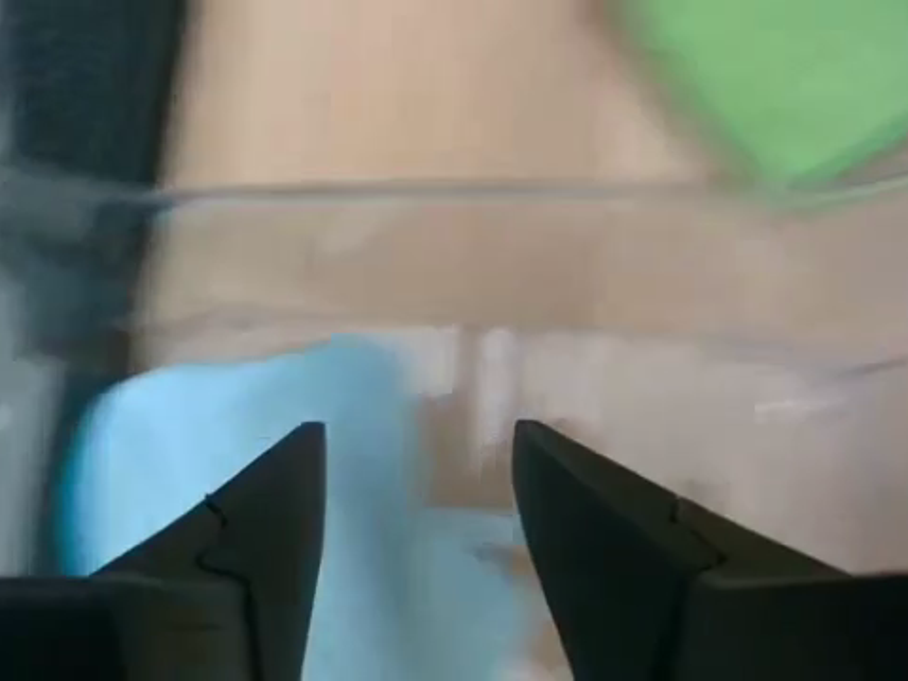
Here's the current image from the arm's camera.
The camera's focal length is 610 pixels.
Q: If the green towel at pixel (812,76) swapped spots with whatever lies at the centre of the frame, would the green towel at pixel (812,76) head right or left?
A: left
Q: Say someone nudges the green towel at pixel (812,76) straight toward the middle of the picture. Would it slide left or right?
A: left
